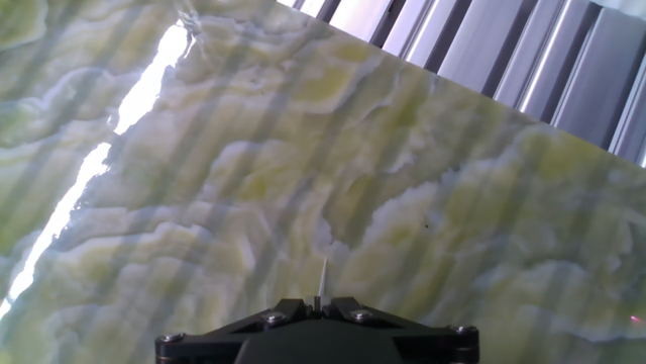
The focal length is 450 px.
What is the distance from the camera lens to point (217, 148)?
0.29 metres

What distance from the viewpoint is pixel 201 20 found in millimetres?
310

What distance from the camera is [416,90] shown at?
0.29 metres

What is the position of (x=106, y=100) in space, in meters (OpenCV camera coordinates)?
(-0.143, -0.050, 0.299)

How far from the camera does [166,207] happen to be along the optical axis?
0.28 metres

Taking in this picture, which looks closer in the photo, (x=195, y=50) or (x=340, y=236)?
(x=340, y=236)

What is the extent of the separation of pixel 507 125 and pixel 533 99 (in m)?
0.03

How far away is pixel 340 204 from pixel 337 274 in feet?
0.14

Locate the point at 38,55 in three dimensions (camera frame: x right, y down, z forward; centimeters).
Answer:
(-19.3, -8.2, 30.7)

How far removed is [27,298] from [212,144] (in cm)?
14.2

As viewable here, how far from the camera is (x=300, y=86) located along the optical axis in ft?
0.98

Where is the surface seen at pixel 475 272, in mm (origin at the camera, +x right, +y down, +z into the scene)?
(88, 56, 270)

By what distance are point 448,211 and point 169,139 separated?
182 mm

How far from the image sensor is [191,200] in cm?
28.3

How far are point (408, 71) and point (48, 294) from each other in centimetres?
26.1

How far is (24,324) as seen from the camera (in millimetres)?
270

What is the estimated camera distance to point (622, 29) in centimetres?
30.1

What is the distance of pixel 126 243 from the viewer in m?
0.28

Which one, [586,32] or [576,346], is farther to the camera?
[586,32]

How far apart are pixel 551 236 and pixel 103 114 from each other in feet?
0.95
